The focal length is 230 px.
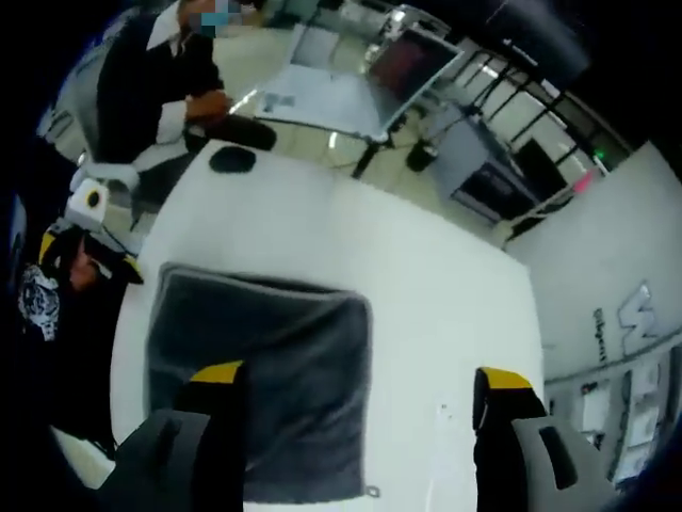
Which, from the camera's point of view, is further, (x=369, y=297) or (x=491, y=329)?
(x=491, y=329)

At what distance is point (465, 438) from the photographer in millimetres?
340

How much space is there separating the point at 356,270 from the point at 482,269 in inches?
16.42

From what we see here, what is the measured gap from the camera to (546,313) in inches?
69.42

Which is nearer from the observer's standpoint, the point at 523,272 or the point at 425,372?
the point at 425,372

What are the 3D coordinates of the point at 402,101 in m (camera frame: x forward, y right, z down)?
(0.319, 0.082, -0.295)

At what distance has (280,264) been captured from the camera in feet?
1.122

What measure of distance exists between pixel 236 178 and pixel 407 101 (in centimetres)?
34.8

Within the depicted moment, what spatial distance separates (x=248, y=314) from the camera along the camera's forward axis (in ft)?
0.915

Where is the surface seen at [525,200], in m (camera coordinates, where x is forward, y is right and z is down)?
(1.806, 1.786, -0.699)

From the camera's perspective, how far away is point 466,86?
325.9cm

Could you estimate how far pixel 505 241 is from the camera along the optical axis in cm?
229.1

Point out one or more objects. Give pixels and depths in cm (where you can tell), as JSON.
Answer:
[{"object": "towel", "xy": [272, 341], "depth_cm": 28.0}, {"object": "seated person", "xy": [160, 85]}]

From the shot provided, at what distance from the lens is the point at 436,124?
204.8cm

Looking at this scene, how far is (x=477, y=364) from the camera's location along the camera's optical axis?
17.23 inches

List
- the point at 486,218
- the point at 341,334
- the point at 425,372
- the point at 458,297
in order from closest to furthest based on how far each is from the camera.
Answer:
the point at 341,334 < the point at 425,372 < the point at 458,297 < the point at 486,218

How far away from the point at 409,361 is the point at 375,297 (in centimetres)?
13.2

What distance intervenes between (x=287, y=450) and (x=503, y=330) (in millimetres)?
610
